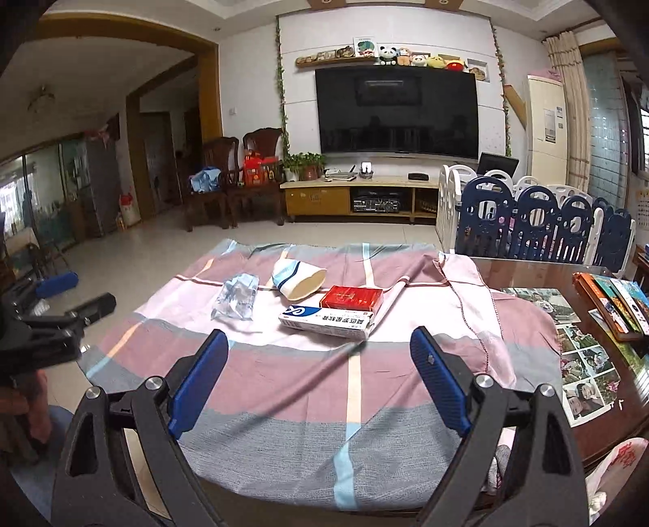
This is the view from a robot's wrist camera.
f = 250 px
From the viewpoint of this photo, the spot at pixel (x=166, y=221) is 3.26 metres away.
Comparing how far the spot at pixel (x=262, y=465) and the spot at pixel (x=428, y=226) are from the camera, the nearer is the spot at pixel (x=262, y=465).
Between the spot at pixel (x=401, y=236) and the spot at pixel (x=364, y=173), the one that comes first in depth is the spot at pixel (x=401, y=236).
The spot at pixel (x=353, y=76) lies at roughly 2.03 metres from the camera.
